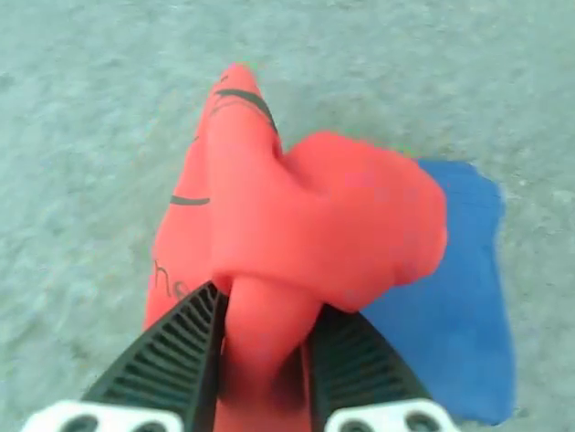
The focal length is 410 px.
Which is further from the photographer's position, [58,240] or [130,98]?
[130,98]

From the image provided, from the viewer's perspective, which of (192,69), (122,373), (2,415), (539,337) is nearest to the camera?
(122,373)

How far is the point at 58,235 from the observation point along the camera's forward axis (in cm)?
31.3

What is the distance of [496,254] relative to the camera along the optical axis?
33.6 centimetres

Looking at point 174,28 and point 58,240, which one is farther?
point 174,28

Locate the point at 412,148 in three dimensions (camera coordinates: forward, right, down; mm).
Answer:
(362, 111, -60)

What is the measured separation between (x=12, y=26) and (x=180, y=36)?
0.484 ft

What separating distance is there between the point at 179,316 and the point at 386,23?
38.0cm

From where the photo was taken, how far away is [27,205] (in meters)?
0.32

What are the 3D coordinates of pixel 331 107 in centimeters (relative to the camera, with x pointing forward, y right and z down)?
(36.6, 3.9, -9.7)

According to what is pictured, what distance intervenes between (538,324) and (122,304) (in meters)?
0.32

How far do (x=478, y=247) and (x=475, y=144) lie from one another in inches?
3.80

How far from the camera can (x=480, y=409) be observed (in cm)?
29.3

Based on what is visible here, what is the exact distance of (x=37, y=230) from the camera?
0.31 meters

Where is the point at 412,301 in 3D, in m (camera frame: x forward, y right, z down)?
(0.315, 0.097, 0.066)

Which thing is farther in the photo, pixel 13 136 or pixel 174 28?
pixel 174 28

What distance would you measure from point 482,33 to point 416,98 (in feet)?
0.35

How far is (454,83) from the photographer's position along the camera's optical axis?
0.39 meters

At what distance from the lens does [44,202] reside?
320 millimetres

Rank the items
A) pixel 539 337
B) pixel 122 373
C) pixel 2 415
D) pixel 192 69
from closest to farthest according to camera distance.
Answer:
pixel 122 373
pixel 2 415
pixel 539 337
pixel 192 69

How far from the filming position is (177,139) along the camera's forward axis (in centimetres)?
34.4

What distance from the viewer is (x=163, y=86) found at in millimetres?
358

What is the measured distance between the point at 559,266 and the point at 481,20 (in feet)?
0.82
